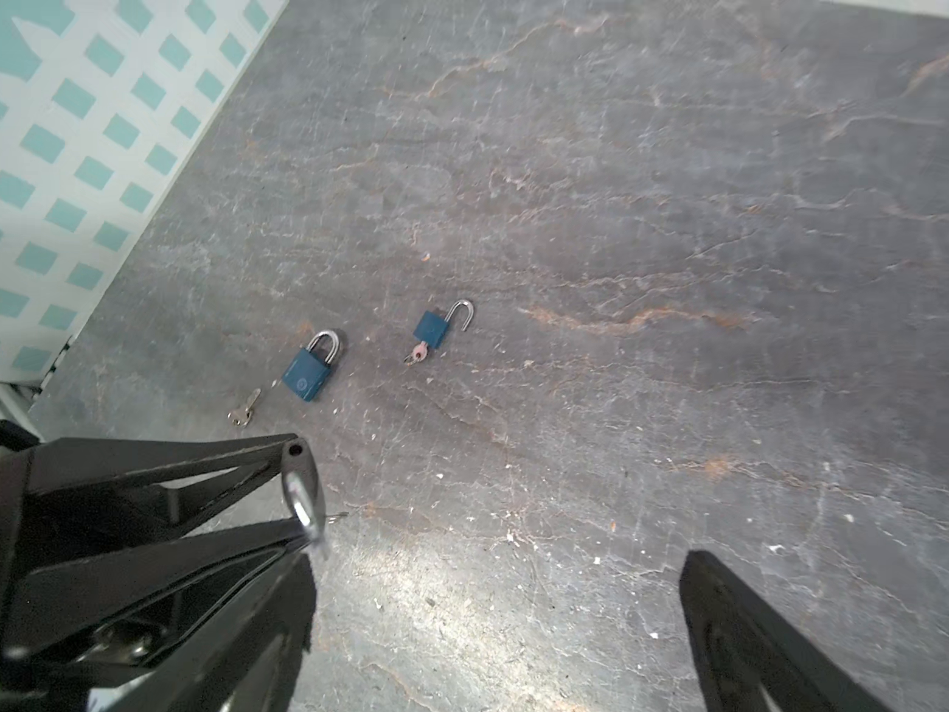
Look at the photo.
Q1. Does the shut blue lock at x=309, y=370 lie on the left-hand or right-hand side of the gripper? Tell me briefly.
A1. Left, judging by the image.

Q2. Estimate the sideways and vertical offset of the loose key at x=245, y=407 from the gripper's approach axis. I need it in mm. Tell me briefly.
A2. Go 246 millimetres to the left and 142 millimetres down.

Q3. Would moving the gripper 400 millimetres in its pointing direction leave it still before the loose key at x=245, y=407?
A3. no

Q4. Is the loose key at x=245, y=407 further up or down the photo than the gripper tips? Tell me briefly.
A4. In the photo, the loose key at x=245, y=407 appears further up.

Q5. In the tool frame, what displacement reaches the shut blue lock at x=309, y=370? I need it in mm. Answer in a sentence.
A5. It's 171 millimetres to the left, 100 millimetres down and 271 millimetres forward in the gripper's frame.

